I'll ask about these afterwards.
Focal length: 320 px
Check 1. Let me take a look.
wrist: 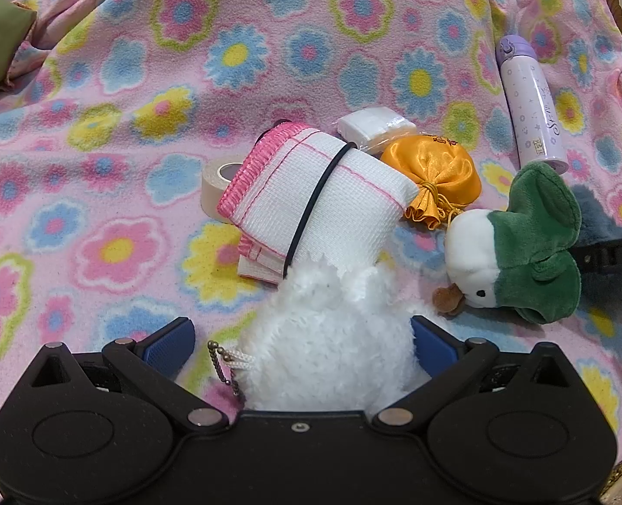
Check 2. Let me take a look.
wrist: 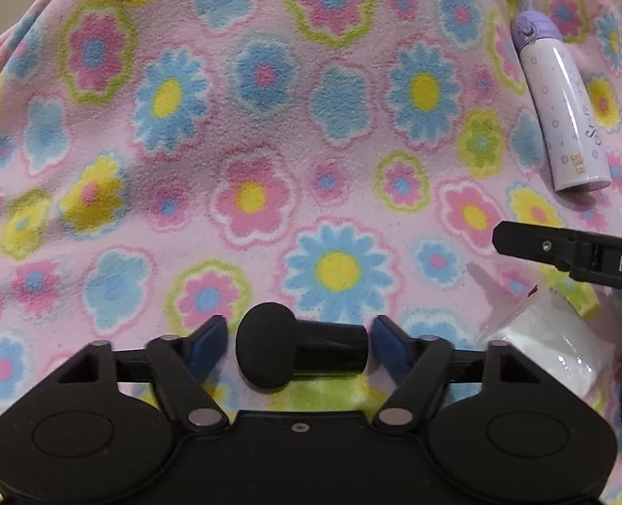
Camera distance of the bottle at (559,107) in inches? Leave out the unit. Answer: 7.9
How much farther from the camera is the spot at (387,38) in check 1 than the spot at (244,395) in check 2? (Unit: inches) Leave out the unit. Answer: 5.2
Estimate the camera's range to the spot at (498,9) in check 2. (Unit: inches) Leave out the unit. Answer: 7.5
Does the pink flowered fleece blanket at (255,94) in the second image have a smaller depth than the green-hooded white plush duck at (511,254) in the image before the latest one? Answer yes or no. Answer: No.
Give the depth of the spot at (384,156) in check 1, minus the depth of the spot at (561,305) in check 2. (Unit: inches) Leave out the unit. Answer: 4.0
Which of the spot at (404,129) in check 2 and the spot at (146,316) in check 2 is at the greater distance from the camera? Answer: spot at (404,129) in check 2
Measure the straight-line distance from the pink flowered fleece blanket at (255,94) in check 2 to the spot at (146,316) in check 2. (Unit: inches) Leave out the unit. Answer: 6.1
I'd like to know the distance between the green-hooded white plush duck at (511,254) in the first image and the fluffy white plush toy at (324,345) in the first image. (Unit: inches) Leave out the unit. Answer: 4.0
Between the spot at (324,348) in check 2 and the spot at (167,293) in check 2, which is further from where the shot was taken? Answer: spot at (167,293) in check 2
